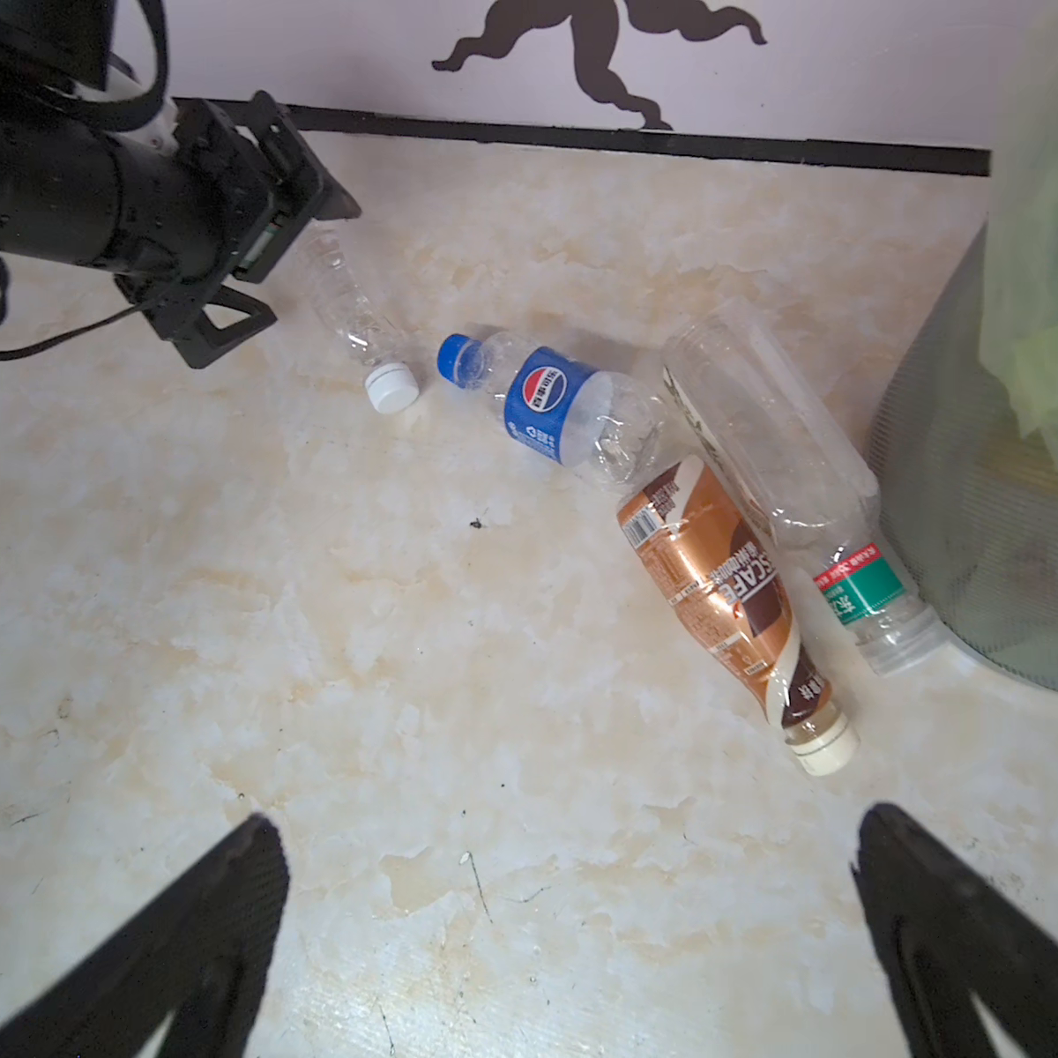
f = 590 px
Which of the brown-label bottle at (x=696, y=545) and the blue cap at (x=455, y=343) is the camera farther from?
The blue cap.
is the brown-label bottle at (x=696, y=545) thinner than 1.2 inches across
Nope.
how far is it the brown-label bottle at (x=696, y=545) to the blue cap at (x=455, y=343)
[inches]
8.0 inches.
